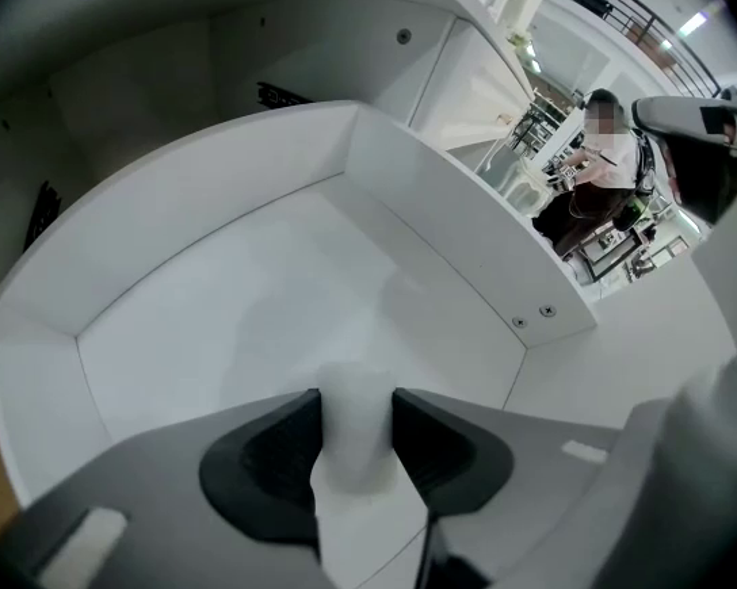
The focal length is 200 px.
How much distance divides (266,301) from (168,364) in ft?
0.276

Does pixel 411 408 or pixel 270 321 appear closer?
pixel 411 408

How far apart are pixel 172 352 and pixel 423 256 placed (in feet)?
0.722

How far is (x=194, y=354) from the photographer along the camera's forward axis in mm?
108

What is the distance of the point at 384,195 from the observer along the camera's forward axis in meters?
0.209

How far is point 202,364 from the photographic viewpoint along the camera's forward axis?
10.7 cm

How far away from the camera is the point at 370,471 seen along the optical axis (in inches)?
3.16

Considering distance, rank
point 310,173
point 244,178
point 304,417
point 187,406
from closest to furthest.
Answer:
point 304,417 < point 187,406 < point 244,178 < point 310,173

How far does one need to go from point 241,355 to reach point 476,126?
1.508ft

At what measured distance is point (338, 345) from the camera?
13.9cm

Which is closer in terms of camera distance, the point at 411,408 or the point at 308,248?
the point at 411,408

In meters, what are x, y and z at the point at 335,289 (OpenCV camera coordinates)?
(-0.025, -0.004, 0.155)

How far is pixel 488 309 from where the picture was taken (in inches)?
7.46

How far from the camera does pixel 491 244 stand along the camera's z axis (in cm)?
16.6

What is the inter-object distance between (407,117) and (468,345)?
0.221m

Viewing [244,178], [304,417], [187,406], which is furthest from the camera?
[244,178]

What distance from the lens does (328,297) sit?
0.151m

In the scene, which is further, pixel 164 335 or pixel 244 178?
pixel 244 178

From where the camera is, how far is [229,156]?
10.9 cm

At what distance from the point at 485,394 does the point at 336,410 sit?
138mm

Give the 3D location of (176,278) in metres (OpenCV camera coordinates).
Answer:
(-0.148, -0.013, 0.120)

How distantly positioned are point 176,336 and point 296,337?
3.44 inches

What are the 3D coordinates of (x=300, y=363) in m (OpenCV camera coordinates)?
(-0.045, 0.046, 0.127)
